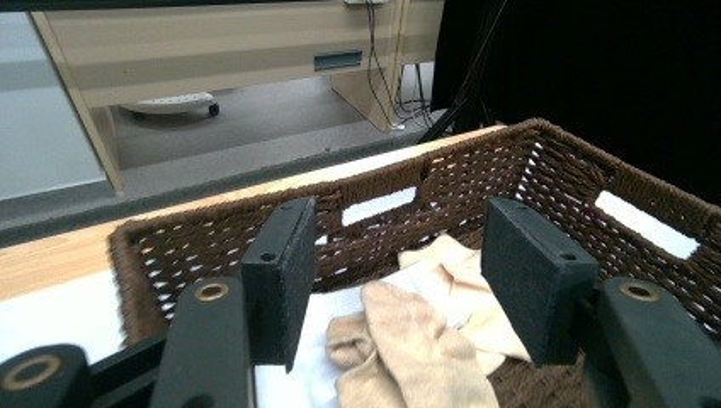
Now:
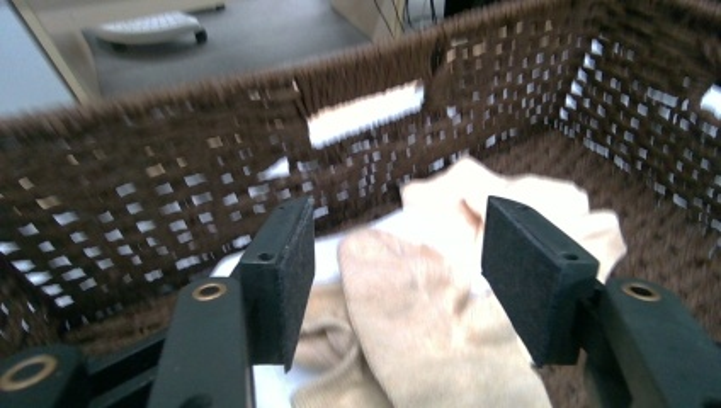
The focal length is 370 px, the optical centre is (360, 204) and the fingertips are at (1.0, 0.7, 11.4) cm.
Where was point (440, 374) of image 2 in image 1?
[425, 369]
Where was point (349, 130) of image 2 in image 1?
[367, 216]
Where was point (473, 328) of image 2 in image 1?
[446, 347]
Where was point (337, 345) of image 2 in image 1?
[363, 350]
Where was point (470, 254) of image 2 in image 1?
[446, 301]
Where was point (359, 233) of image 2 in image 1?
[373, 284]
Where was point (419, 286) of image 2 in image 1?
[412, 319]
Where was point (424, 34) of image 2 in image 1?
[416, 160]
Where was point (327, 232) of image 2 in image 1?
[348, 285]
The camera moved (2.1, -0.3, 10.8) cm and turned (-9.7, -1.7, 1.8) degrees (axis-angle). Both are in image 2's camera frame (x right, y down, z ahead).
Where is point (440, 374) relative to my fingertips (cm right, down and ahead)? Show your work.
Match in image 1: (425, 369)
Lens distortion: small
Corrected for the turn = (425, 369) rotated by (9.7, 1.7, -1.8) degrees = (436, 297)
Shift in y = 297 - 374 = -77 px
Pixels from centre = 297 - 204 = 93 px
Depth = (focal length × move down - pixels from centre × move ahead) / shift = (370 × (-0.3) - 93 × 10.8) / (-77) = (-111 - 1004.4) / (-77) = -1115.4 / (-77) = 14.5 cm
Right of the camera = (x - centre x) × depth / focal length = (440 - 360) × 14.5 / 370 = 3.1 cm
Down from the camera = (y - centre y) × depth / focal length = (374 - 204) × 14.5 / 370 = 6.7 cm
Offset = (right, down, depth) - fingertips = (3.1, 6.7, 14.5) - (1.0, 0.7, 11.4) = (2.1, 6.0, 3.1) cm
Is that point where the fingertips would close? no
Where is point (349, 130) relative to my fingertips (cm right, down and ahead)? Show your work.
Match in image 1: (367, 216)
Lens distortion: small
Corrected for the turn = (367, 216) rotated by (9.7, 1.7, -1.8) degrees = (378, 153)
Shift in x = 378 - 349 = 29 px
Pixels from centre = 378 - 360 = 18 px
Depth = (focal length × move right - pixels from centre × move ahead) / shift = (370 × 2.1 - 18 × 10.8) / 29 = (777 - 194.4) / 29 = 582.6 / 29 = 20.1 cm
Right of the camera = (x - centre x) × depth / focal length = (349 - 360) × 20.1 / 370 = -0.6 cm
Down from the camera = (y - centre y) × depth / focal length = (130 - 204) × 20.1 / 370 = -4.0 cm
Offset = (right, down, depth) - fingertips = (-0.6, -4.0, 20.1) - (1.0, 0.7, 11.4) = (-1.6, -4.7, 8.7) cm
Is that point where the fingertips would close? no
